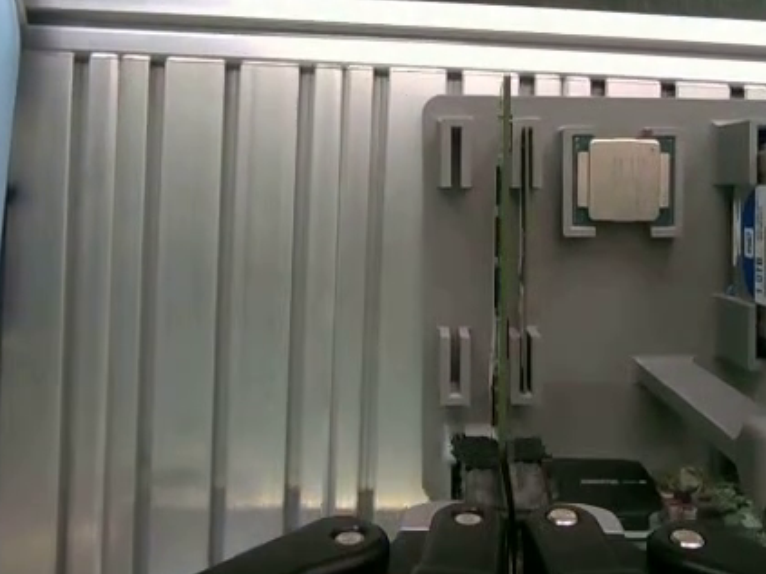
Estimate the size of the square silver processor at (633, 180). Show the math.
Real span ≈ 4.8 cm
Edge pixels: (580, 180), (669, 180)
Apparent span = 669 - 580 = 89 px
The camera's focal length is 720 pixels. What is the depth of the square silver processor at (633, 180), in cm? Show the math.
Depth = focal length × real span / apparent span = 720 × 4.8 / 89 = 38.8 cm
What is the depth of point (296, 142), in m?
0.385
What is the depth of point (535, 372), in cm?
36.1
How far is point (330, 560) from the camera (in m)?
0.093
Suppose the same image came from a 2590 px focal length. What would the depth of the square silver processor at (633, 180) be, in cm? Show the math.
Depth = focal length × real span / apparent span = 2590 × 4.8 / 89 = 139.7 cm
